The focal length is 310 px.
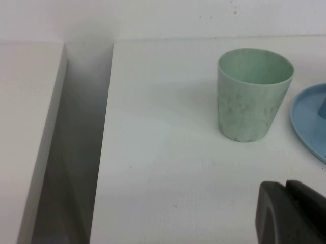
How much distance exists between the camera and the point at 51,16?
0.575 metres

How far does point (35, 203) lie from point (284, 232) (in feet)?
1.036

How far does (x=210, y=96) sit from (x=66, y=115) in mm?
402

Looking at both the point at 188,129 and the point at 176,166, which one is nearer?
the point at 176,166

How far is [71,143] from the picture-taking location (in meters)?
0.788

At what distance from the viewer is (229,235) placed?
27.4 centimetres

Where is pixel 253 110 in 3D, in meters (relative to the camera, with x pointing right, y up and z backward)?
(0.098, 0.016, -0.326)

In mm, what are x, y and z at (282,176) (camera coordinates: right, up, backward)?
(128, -54, -327)

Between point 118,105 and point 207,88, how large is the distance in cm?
14.1

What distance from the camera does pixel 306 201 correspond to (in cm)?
9.4

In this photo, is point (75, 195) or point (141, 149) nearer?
point (141, 149)

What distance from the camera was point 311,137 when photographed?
375 millimetres

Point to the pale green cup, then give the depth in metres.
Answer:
(253,93), 0.309 metres

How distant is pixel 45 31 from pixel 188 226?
19.01 inches

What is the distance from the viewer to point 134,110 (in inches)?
16.91

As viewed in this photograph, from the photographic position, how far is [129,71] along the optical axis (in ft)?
1.700

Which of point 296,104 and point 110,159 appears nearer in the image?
point 110,159

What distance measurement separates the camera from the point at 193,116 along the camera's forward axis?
415 millimetres
